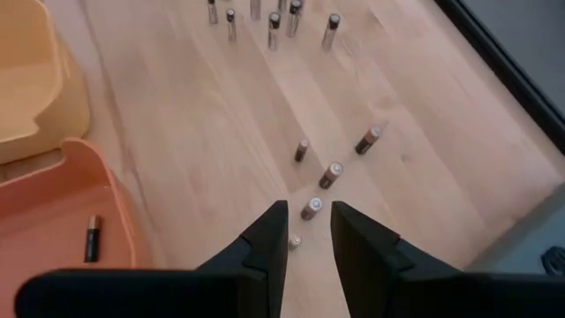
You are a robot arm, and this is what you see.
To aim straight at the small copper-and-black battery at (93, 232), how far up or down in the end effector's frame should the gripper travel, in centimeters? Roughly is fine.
down: 10
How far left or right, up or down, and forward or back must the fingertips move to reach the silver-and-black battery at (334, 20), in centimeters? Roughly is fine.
right: 5, up: 9, forward: 28
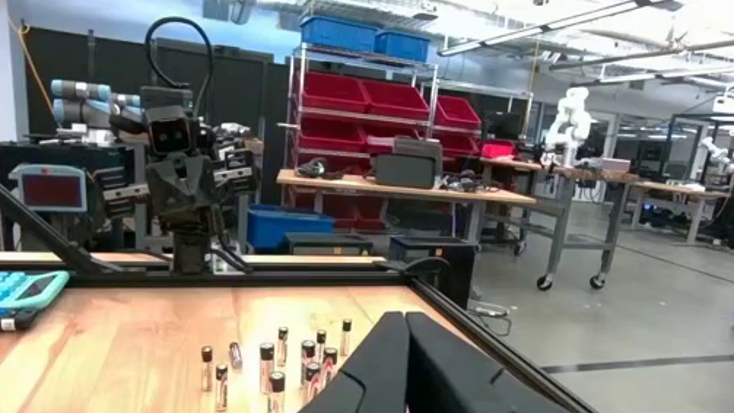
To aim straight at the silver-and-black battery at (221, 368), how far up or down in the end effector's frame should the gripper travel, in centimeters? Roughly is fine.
down: 18
